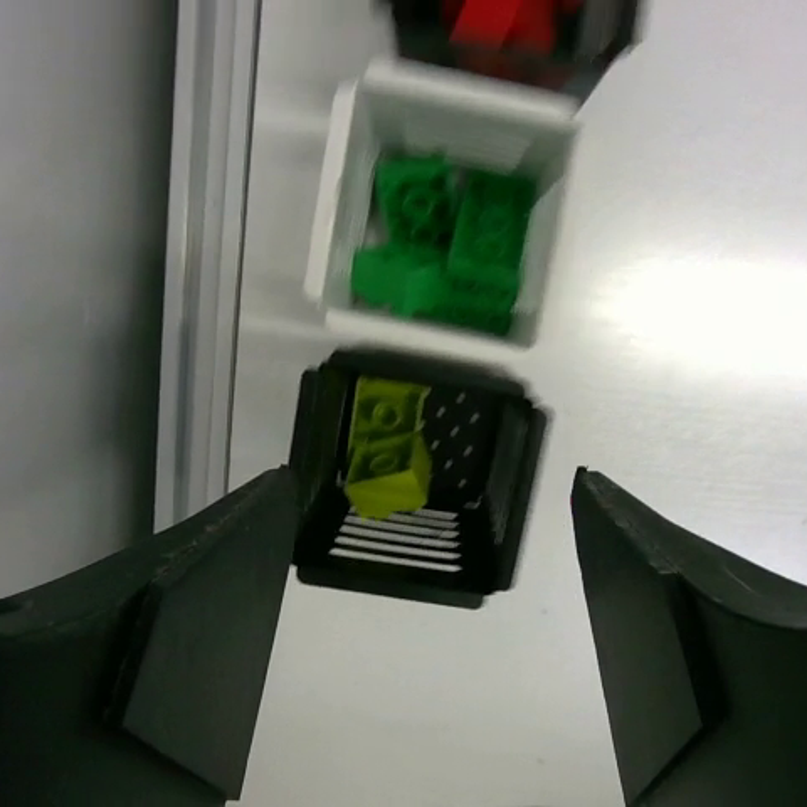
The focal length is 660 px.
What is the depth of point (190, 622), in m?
0.093
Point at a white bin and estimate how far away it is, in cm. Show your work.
Pixel: (412, 108)
Opposite edges: (417, 347), (462, 75)
Apparent size = √((462 - 417)² + (347 - 75)²) = 276 px
True size ≈ 8.8 cm
Distance from the camera = focal length · true size / apparent size = 660 · 8.8 / 276 = 21.0 cm
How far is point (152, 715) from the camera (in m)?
0.082
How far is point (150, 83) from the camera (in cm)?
35.1
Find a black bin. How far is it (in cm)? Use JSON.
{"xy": [449, 553], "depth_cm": 26.8}
